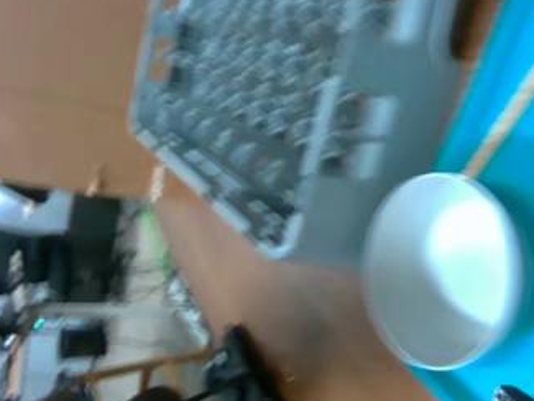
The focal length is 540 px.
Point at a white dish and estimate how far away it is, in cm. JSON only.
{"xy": [442, 258], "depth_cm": 37.7}
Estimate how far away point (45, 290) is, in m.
3.324
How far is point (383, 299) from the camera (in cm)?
37.2
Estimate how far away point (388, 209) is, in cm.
36.6
